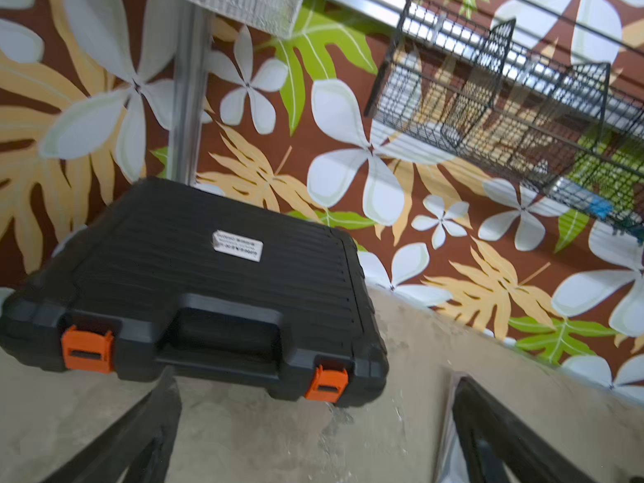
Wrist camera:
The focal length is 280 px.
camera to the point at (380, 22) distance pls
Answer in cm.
roughly 38.7 centimeters
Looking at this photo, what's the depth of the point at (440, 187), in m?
roughly 0.478 meters
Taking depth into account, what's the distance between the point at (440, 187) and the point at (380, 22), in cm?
roughly 25.3 centimeters
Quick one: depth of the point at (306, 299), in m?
roughly 0.343 meters
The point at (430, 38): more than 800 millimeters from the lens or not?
no
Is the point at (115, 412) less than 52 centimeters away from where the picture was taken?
yes
